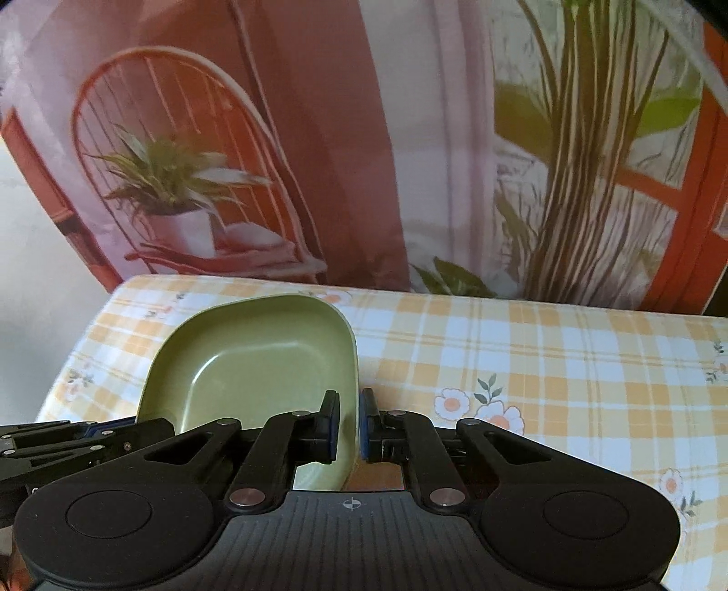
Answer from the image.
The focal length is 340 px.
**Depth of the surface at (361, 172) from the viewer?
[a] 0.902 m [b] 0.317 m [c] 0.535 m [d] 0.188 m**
b

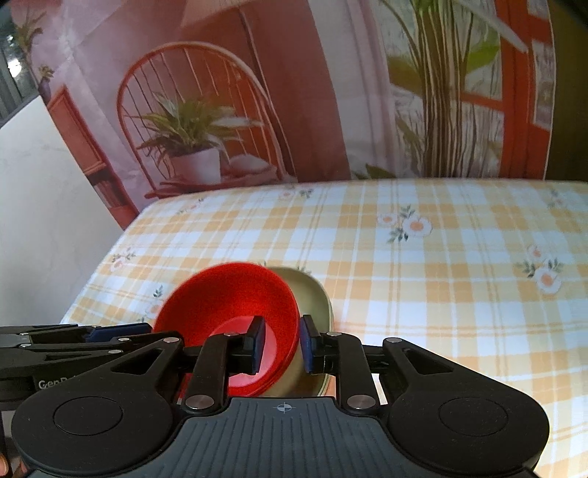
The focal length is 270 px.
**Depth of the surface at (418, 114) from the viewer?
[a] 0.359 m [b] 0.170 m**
a

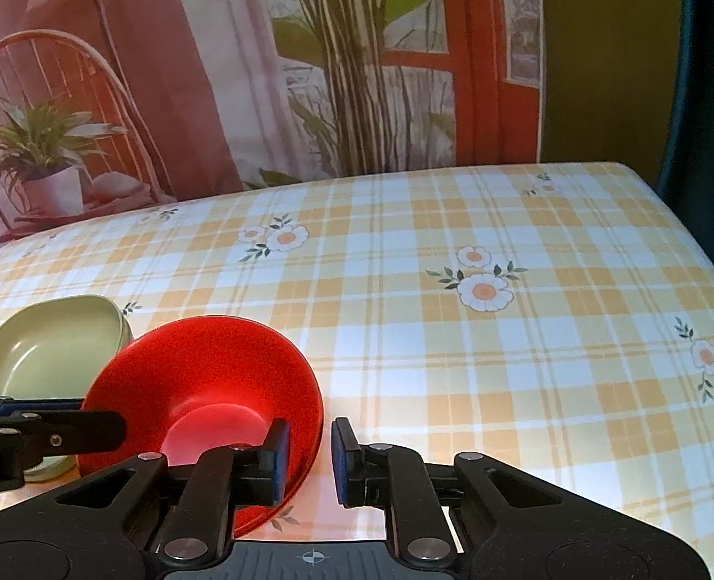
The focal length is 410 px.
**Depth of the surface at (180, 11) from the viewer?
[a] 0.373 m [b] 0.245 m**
a

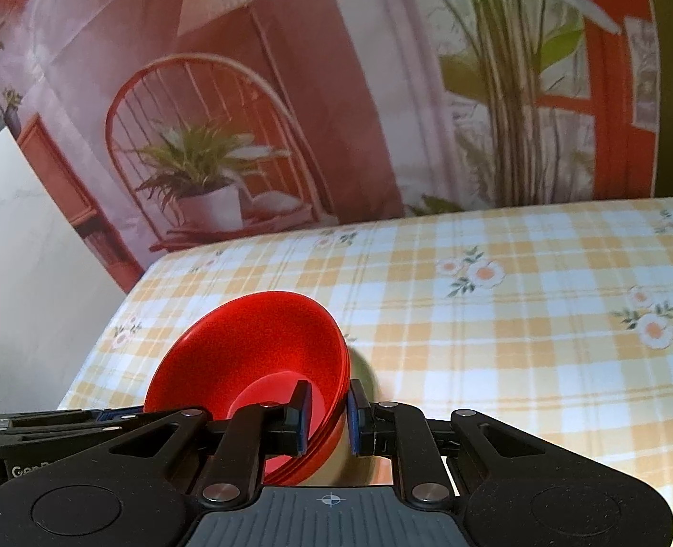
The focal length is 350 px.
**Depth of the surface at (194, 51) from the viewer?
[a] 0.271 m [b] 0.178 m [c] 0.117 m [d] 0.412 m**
d

